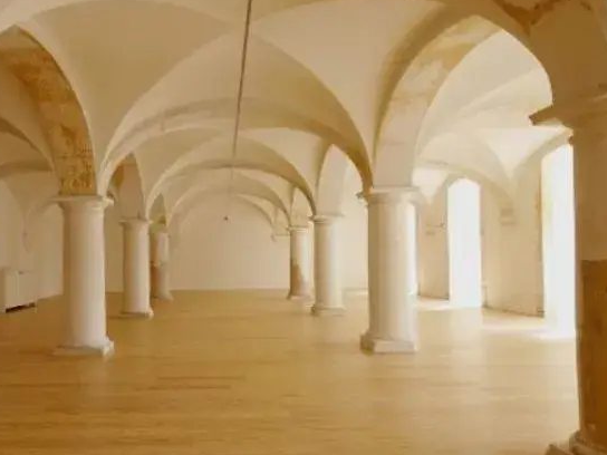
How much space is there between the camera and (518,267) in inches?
593

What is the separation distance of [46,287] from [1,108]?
1349 centimetres

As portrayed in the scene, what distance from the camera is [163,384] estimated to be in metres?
6.24

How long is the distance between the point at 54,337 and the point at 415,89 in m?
6.99

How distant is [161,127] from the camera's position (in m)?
9.31

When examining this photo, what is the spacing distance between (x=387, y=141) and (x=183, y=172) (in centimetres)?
841

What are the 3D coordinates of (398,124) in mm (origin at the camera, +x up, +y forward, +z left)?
(1264, 7918, -1123)

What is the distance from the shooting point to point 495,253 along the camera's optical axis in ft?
52.9

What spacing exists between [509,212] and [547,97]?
5317 mm

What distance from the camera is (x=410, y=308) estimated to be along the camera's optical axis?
8685mm

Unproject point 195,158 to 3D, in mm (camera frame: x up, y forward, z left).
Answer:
(1536, 13914, 2501)

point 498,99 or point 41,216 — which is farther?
point 41,216

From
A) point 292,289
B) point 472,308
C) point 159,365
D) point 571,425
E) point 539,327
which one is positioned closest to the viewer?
point 571,425

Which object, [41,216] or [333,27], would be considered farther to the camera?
[41,216]

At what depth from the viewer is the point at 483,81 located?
859 centimetres

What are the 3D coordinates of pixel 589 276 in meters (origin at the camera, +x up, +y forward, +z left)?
(-0.28, 3.73, -1.59)

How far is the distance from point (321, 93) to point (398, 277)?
2.64 metres

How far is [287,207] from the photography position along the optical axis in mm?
19208

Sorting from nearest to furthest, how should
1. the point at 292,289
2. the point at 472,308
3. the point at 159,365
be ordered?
1. the point at 159,365
2. the point at 472,308
3. the point at 292,289

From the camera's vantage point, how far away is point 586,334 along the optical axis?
3.73m

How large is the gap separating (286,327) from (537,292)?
6.10m

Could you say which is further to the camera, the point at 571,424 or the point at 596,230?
the point at 571,424

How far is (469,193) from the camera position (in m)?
18.5
